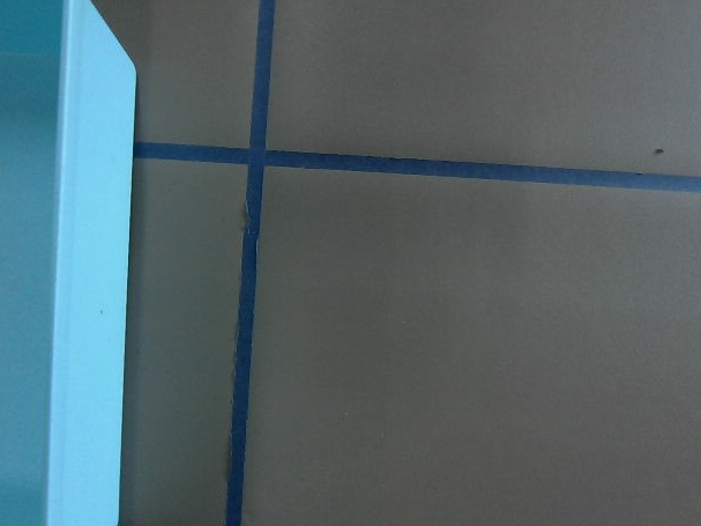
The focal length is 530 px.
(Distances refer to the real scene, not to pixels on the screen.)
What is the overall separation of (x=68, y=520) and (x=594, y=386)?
30.9cm

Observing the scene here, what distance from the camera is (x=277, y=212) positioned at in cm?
34.5

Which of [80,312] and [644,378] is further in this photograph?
[644,378]

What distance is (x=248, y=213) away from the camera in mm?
345

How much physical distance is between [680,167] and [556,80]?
10.0 cm

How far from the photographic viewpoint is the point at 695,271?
350 millimetres

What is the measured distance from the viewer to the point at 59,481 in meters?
0.238

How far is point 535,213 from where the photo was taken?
34.8 centimetres

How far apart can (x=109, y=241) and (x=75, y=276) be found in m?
0.048

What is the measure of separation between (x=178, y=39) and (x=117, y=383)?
0.717 feet

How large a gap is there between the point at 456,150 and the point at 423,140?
23 millimetres

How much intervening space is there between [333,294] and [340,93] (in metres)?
0.131

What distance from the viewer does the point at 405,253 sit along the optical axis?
34.6 cm

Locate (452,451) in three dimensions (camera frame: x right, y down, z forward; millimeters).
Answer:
(66, 122, 345)

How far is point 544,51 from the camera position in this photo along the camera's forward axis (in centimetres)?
35.0

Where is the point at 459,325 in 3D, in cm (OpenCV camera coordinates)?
(7.0, 4.0, 34.6)

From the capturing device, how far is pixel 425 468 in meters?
0.344

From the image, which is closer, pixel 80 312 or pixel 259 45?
pixel 80 312

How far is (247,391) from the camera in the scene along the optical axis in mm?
343

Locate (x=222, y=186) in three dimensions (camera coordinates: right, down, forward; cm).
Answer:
(-8.3, -4.9, 34.4)
